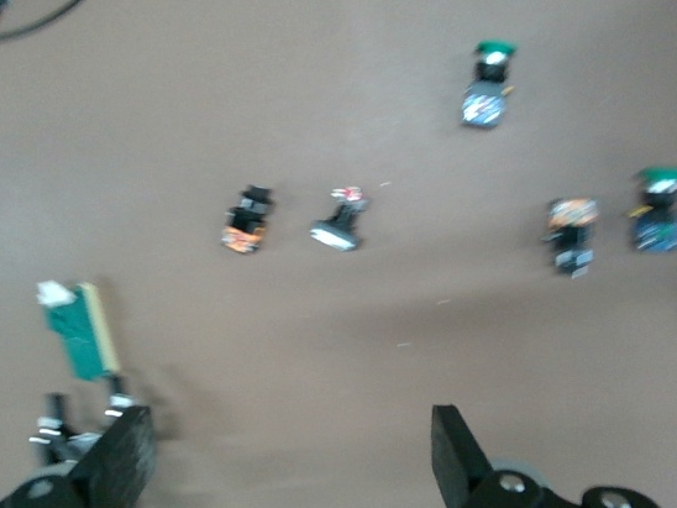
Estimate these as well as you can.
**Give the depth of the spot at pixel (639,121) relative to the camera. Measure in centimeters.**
47cm

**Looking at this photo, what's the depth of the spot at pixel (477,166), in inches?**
20in

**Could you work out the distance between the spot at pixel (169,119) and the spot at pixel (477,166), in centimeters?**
36cm

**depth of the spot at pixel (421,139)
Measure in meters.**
0.51m

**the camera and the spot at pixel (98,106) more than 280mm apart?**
yes

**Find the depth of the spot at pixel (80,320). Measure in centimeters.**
59cm

